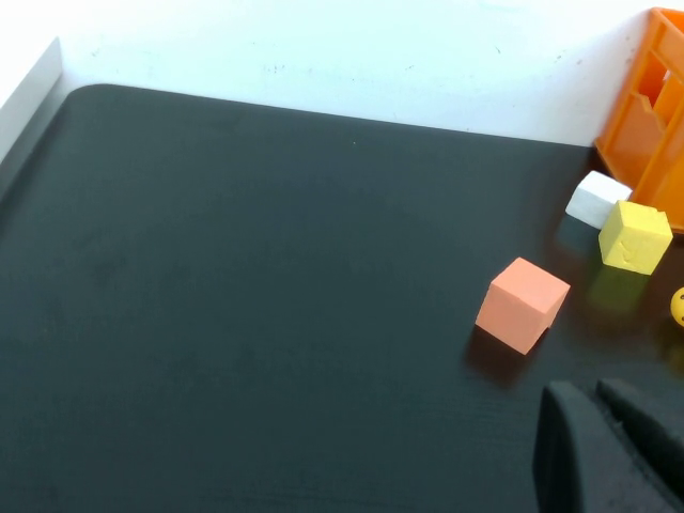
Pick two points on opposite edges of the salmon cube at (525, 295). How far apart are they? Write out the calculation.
Physical size ≈ 5.2 cm
Edge pixels: (499, 340), (541, 269)
Size in the image = √((541 − 499)² + (340 − 269)²) = 82 px
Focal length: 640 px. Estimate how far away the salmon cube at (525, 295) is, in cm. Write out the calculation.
Depth = focal length × physical size ÷ size in the image = 640 × 5.2 ÷ 82 = 40.6 cm
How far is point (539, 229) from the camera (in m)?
0.523
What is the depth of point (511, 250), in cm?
49.2
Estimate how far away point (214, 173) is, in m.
0.509
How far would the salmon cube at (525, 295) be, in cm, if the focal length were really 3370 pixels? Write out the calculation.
Depth = focal length × physical size ÷ size in the image = 3370 × 5.2 ÷ 82 = 213.7 cm
